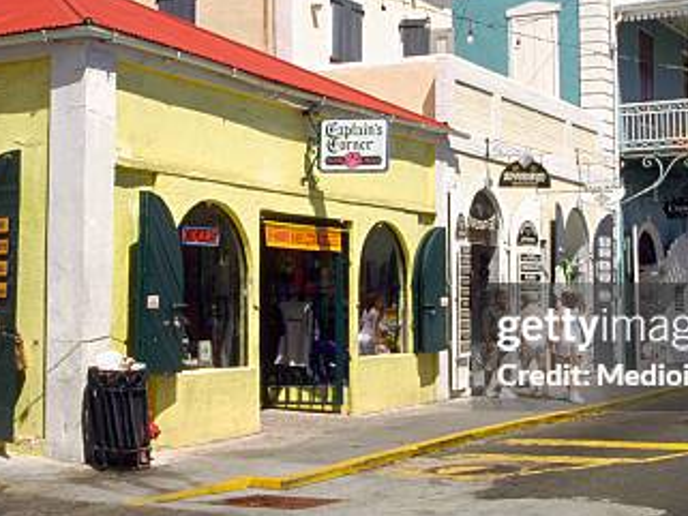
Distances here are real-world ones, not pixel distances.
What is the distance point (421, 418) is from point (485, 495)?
6.36 meters

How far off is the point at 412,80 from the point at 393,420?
20.6 ft

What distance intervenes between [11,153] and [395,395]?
7791 mm

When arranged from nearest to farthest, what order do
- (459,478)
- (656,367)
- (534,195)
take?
(459,478), (534,195), (656,367)

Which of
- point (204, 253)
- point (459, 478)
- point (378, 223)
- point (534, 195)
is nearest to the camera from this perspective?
point (459, 478)

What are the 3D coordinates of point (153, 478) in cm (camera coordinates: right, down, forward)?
(-183, 212, 1224)

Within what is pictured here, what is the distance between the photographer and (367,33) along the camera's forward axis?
25.7 metres

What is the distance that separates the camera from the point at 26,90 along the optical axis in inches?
516

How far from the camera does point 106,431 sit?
41.2 ft

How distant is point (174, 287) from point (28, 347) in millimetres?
1681

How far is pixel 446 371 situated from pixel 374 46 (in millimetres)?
8316

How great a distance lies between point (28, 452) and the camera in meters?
12.9

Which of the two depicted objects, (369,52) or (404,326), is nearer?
(404,326)

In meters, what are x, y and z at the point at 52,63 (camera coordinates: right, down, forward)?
(-2.98, -2.00, 12.87)

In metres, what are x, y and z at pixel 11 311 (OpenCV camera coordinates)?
(-3.42, 0.55, 13.04)

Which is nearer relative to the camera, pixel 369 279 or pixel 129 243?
pixel 129 243

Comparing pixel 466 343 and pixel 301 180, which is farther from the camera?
pixel 466 343

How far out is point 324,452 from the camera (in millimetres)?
14064

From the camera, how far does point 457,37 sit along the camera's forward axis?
28.8m

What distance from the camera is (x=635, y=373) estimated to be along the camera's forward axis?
87.2 feet

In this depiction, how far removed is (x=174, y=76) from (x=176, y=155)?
890mm

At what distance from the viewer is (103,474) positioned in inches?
486

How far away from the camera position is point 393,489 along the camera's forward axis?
12051mm
